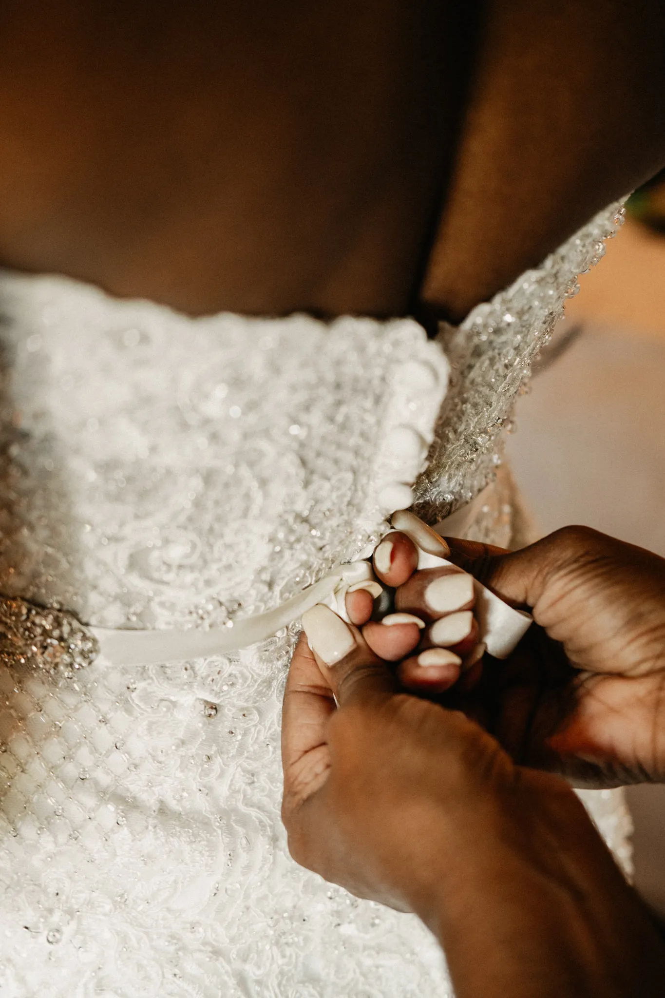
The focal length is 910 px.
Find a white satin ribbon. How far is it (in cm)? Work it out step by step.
Pixel: (271, 622)
Edges: (101, 646), (528, 616)
Size in pixels = sqrt((528 - 101)**2 + (646 - 616)**2) = 428 px
Real size ~ 17.5 cm
Depth = focal length * real size / size in pixels = 910 * 17.5 / 428 = 37.2 cm
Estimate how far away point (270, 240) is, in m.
0.286
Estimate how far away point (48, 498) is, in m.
0.309
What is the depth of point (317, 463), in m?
0.325
